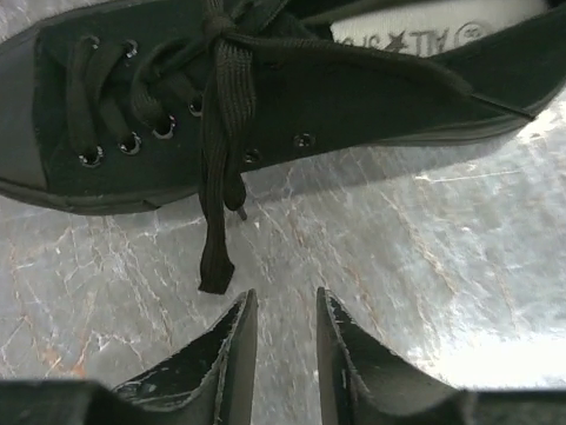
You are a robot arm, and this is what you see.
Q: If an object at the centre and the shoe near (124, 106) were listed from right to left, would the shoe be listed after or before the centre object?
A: after
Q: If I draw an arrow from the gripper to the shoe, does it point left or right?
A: left
